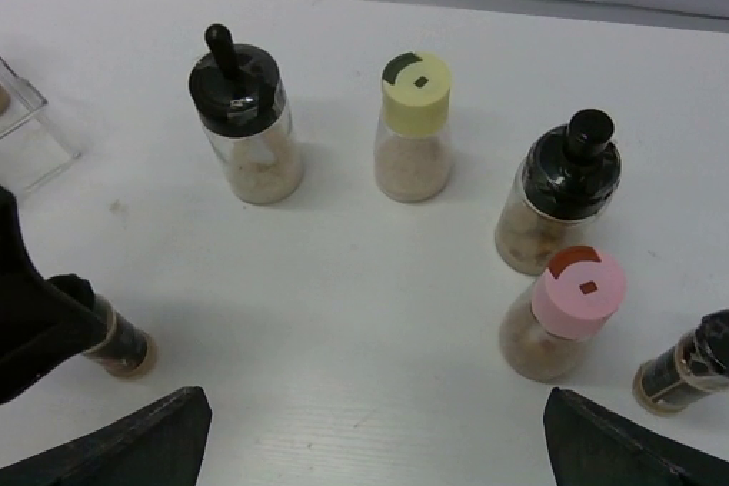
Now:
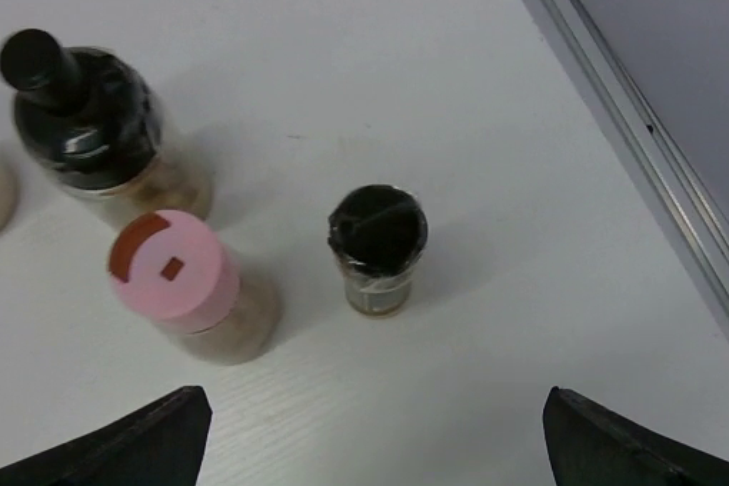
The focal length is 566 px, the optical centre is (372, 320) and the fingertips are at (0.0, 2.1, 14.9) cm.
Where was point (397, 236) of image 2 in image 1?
out of view
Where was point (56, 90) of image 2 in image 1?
[585, 148]
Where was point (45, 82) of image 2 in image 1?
[585, 141]
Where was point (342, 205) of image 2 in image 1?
[719, 313]
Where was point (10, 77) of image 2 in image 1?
[572, 127]
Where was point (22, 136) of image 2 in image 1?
[530, 159]
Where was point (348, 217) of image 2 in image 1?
[720, 323]
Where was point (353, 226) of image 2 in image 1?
[722, 331]
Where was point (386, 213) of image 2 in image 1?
out of view
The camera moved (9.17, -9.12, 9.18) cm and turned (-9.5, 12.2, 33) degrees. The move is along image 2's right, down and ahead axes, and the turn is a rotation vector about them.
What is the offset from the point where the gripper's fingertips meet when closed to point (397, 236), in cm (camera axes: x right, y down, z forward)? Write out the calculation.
In image 1: out of view, so can't triangulate
Estimated depth ≈ 23.2 cm
Right of the camera = (x − centre x) × depth / focal length = (397 − 372) × 23.2 / 566 = 1.0 cm
Down from the camera = (y − centre y) × depth / focal length = (236 − 320) × 23.2 / 566 = -3.4 cm
Offset = (right, down, depth) − fingertips = (1.0, -3.4, 23.2) − (0.0, 2.1, 14.9) = (1.0, -5.5, 8.3) cm
Between the fingers? no
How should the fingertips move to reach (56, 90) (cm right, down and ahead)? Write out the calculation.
In image 1: (585, 148)
Lens distortion: small
Corrected for the turn = (585, 148) rotated by (9.5, -12.2, -33) degrees = (315, -8)
Disparity in x = 315 − 56 = 259 px
Pixels from centre = 315 − 372 = -57 px
Depth = (focal length × move right − pixels from centre × move ahead) / disparity = (566 × 9.17 − (-57) × 9.18) / 259 = (5190.22 − (-523.26)) / 259 = 5713.48 / 259 = 22.1 cm
Right of the camera ≈ -12.6 cm
Down from the camera ≈ -9.1 cm
Offset = (right, down, depth) − fingertips = (-12.6, -9.1, 22.1) − (0.0, 2.1, 14.9) = (-12.6, -11.2, 7.2) cm
Between the fingers? no
